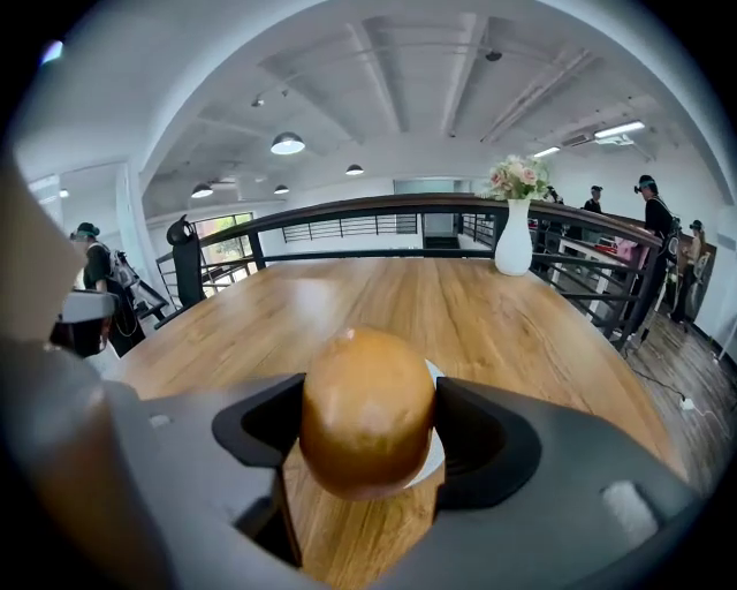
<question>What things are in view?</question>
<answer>Table, railing, vase of flowers, gripper, round brown object, people, lamps</answer>
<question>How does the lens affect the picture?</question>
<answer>Fisheye distortion with dark corners</answer>
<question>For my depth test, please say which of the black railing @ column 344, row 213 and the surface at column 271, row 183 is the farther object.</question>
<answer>The surface at column 271, row 183.</answer>
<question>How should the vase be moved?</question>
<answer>Slowly and upright, with a gentle grip</answer>
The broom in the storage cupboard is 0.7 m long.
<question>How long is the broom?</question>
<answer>The broom is 0.7 m long.</answer>
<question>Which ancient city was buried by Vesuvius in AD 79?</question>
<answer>Pompeii</answer>
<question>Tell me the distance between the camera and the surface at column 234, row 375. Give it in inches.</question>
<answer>About 7.6 inches.</answer>
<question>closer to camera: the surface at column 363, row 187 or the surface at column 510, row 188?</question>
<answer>The surface at column 510, row 188.</answer>
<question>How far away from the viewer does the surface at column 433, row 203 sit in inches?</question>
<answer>About 23.5 inches.</answer>
